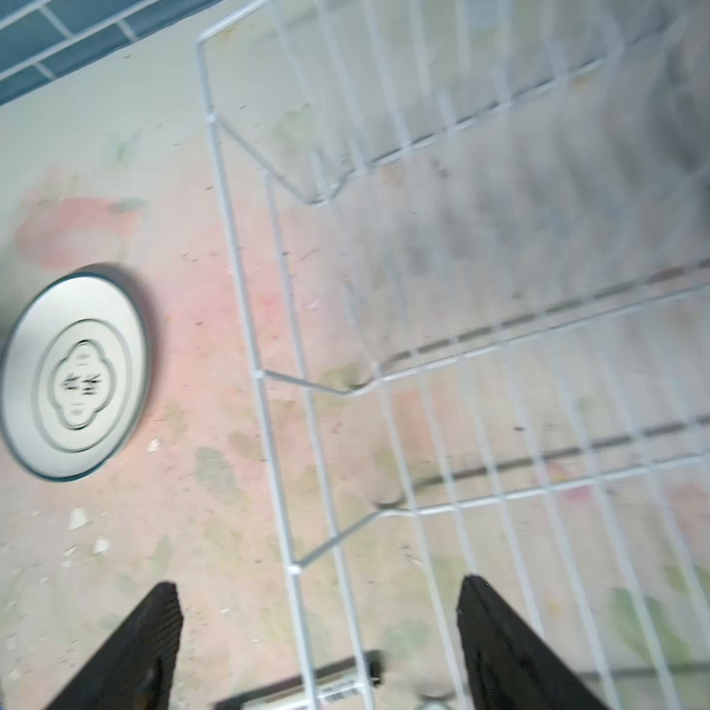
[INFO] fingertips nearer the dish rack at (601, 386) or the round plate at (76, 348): The dish rack.
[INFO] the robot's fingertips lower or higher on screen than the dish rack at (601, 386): Lower.
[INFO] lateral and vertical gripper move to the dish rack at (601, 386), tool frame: Right: 180 mm; down: 30 mm.
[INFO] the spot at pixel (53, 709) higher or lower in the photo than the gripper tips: Lower.
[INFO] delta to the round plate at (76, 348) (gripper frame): Left: 230 mm; down: 72 mm; forward: 304 mm.
